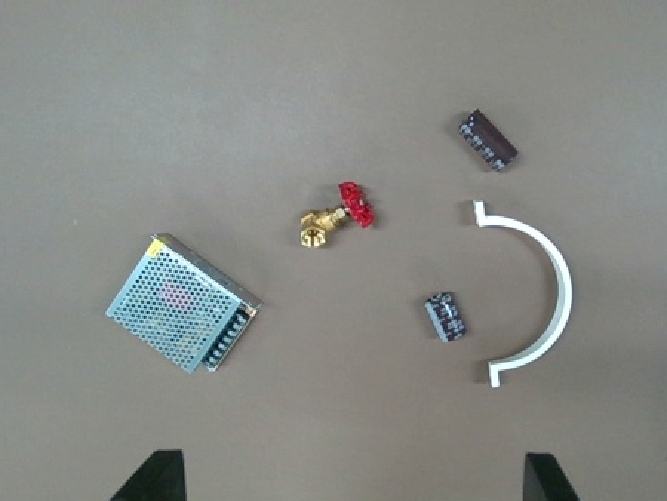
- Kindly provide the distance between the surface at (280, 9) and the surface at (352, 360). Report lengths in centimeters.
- ~37.8 cm
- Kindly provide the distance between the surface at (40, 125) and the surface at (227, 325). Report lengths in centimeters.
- ~29.2 cm
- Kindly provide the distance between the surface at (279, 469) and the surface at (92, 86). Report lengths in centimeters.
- ~46.5 cm
